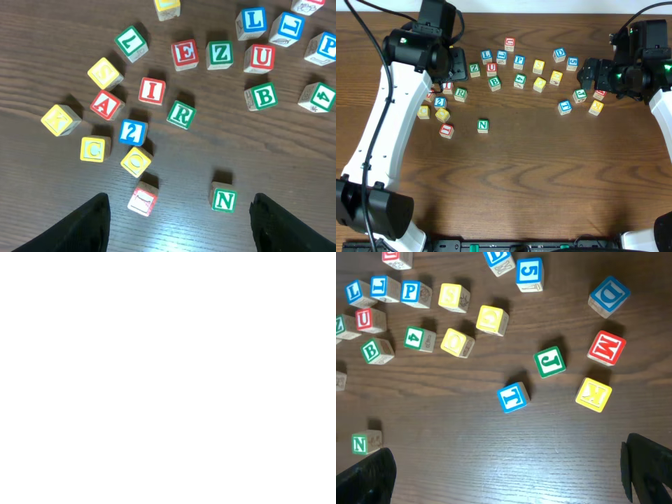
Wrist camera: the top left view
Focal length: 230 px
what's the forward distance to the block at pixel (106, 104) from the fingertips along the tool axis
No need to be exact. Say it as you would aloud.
twenty centimetres

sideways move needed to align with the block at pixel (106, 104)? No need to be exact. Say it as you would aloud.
nine centimetres to the left

